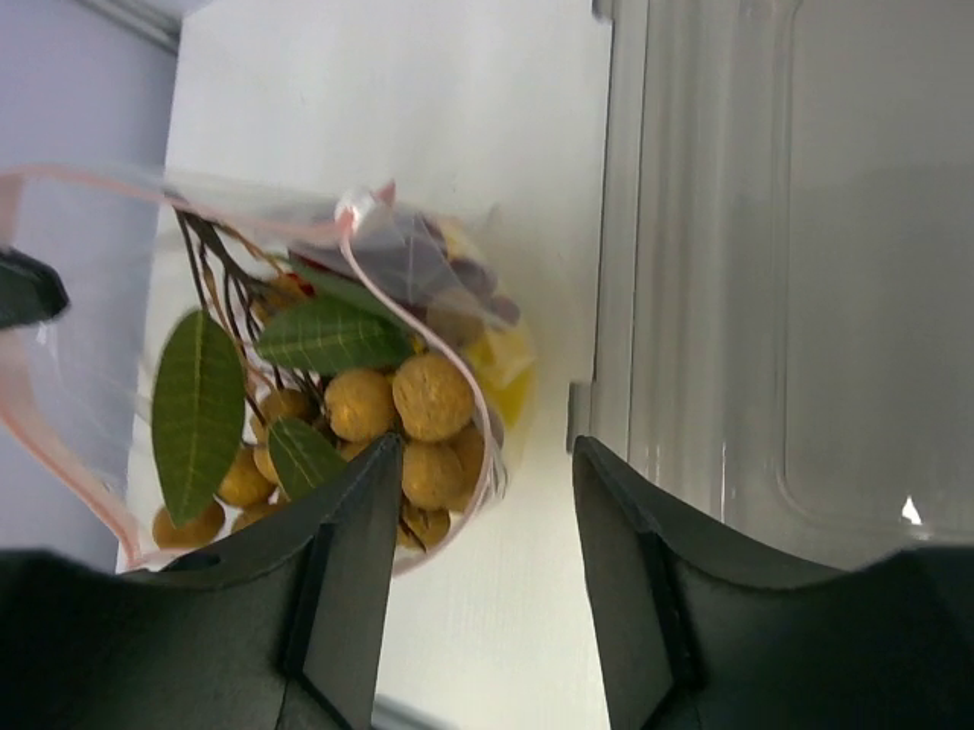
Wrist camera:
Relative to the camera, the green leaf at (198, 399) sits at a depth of 18.5 cm.
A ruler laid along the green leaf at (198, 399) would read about 6.6 cm.
